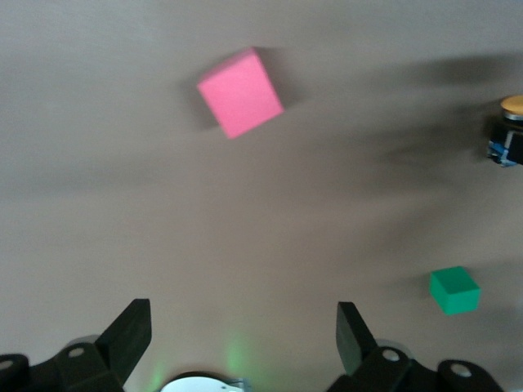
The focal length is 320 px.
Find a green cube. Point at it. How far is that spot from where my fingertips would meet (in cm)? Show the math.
Where the fingertips would meet: pixel (244, 319), depth ≈ 16.4 cm
Green cube: pixel (454, 290), depth ≈ 48.3 cm
Ahead = object depth − fingertip depth = 48.3 − 16.4 = 31.9 cm
Right of the fingertips ≈ 30.3 cm
Down from the fingertips ≈ 7.7 cm
Straight-line distance = √(ahead² + right² + down²) = √(31.9² + 30.3² + 7.7²) = 44.7 cm
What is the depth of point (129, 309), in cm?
13.7
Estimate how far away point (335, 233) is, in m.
0.46
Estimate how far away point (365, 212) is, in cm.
44.4
